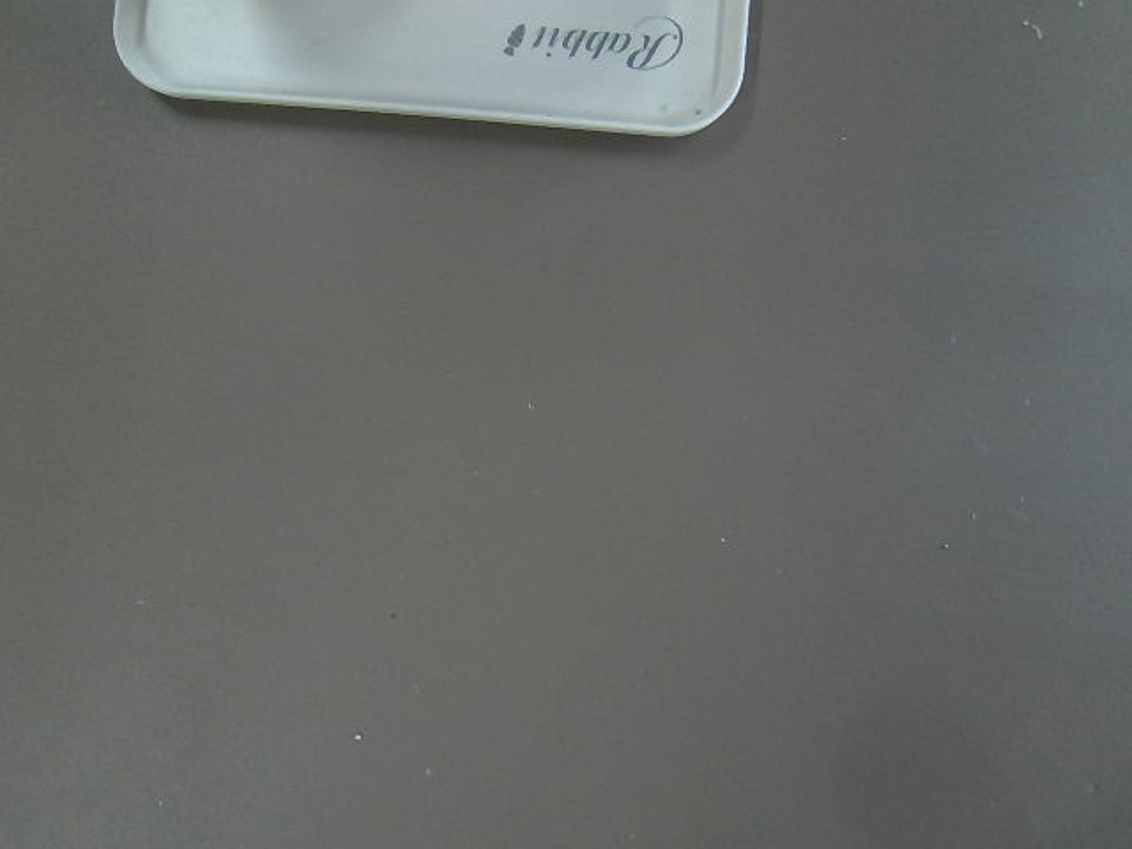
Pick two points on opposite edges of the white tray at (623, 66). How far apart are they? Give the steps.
True size ≈ 30.3 cm
Opposite edges: (128, 67), (741, 67)
Size in pixels = 741 − 128 = 613 px
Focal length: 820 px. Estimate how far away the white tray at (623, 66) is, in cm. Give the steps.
Distance = focal length × true size / size in pixels = 820 × 30.3 / 613 = 40.5 cm
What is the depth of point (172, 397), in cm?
40.8
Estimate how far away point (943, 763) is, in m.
0.399
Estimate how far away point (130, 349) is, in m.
0.409
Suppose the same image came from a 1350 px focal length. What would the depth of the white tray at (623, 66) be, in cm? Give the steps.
Distance = focal length × true size / size in pixels = 1350 × 30.3 / 613 = 66.7 cm
